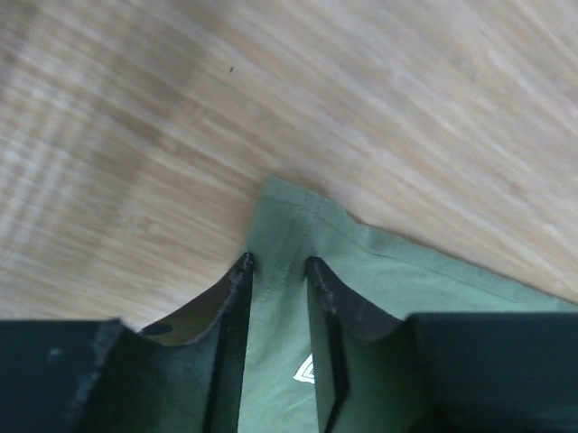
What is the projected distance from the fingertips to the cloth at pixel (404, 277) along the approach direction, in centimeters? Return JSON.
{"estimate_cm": 0.7}
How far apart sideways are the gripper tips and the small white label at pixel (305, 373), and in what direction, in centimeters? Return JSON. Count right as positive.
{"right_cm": 1.1}
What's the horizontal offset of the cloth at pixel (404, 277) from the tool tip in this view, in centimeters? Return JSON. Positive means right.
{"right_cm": 6.0}
